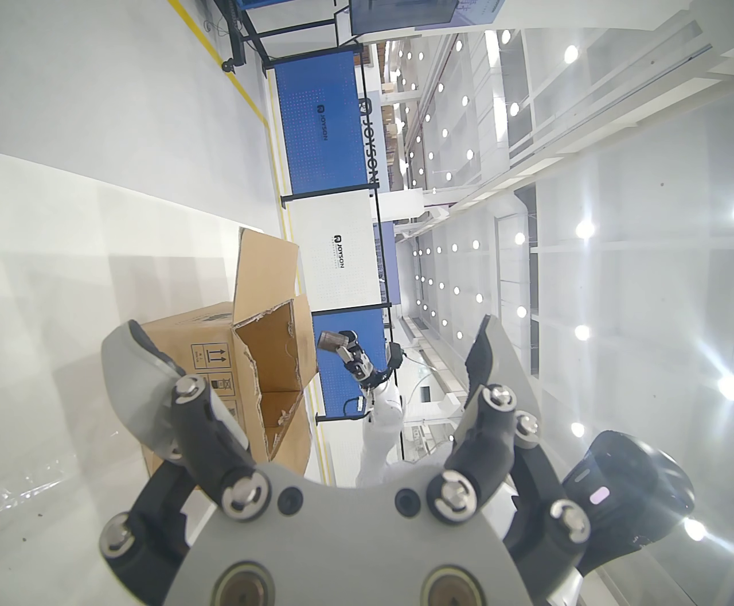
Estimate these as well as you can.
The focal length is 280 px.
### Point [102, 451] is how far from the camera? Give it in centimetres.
About 31 centimetres

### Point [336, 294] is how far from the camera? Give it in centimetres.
About 336 centimetres

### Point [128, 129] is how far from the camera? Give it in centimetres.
About 110 centimetres

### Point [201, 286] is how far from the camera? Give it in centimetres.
About 55 centimetres

